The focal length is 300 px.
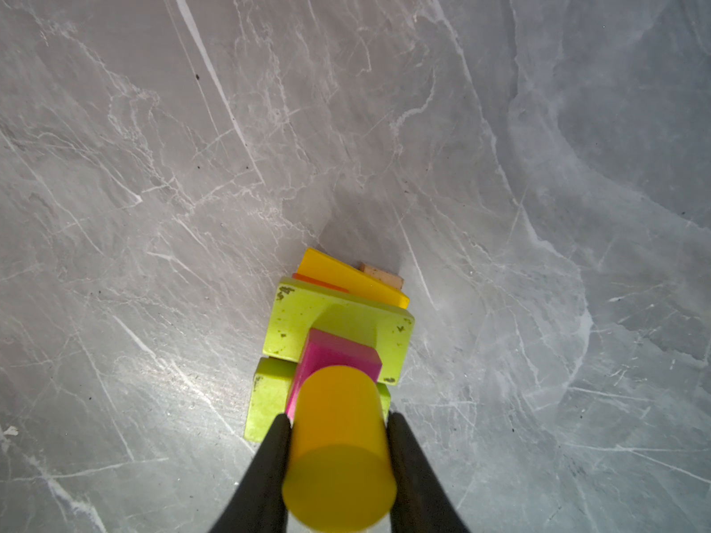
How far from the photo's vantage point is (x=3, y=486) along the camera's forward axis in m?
0.17

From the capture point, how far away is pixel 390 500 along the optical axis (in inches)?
3.14

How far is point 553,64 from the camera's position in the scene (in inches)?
7.31

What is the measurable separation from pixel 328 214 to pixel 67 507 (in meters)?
0.24

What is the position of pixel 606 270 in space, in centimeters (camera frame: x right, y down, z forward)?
(16.7, 0.2, 21.0)

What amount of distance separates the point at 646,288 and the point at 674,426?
0.339 ft

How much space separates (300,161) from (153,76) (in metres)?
0.09

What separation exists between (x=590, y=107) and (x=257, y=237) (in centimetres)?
21.9

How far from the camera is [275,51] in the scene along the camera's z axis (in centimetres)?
16.2

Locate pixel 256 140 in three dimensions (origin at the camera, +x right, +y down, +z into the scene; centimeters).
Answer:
(-5.7, -6.8, 16.7)

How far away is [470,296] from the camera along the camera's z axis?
0.652 ft

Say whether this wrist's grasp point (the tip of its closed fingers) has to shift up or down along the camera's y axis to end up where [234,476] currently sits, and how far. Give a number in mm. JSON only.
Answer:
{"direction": "down", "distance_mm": 80}

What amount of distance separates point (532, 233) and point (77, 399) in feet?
0.98

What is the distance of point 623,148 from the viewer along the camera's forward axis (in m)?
0.20

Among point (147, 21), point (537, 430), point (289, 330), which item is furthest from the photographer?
point (537, 430)

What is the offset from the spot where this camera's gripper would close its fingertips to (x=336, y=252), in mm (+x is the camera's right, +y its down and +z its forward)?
(-6, -56, 87)

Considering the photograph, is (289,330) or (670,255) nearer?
(289,330)

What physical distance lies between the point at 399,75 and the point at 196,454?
25.1 centimetres

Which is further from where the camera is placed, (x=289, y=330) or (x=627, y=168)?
(x=627, y=168)

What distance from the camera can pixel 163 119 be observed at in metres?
0.16

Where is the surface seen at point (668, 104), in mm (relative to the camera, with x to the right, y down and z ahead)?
(199, -97, 200)

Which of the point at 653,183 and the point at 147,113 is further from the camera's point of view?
the point at 653,183

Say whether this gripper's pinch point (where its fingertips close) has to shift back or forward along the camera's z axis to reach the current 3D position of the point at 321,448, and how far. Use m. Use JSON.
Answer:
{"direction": "back", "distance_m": 0.019}

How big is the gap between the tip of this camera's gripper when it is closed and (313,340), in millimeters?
30

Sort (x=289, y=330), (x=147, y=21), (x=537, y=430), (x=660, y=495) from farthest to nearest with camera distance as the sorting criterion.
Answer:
(x=660, y=495) → (x=537, y=430) → (x=147, y=21) → (x=289, y=330)

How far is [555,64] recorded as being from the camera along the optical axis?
186 mm

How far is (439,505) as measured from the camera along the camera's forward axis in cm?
6.2
